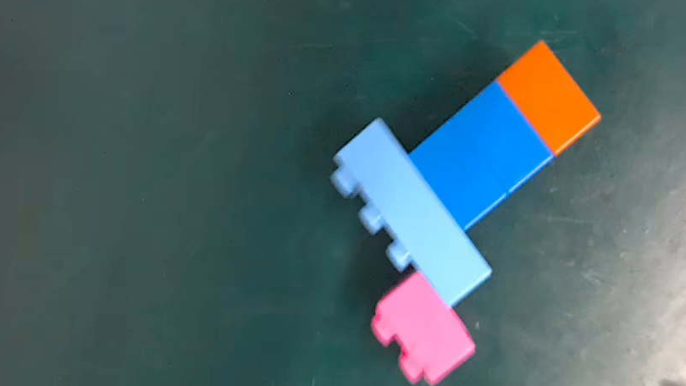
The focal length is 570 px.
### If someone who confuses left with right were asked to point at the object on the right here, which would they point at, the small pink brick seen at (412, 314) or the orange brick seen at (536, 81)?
the small pink brick

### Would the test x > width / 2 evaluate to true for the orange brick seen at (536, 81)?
yes

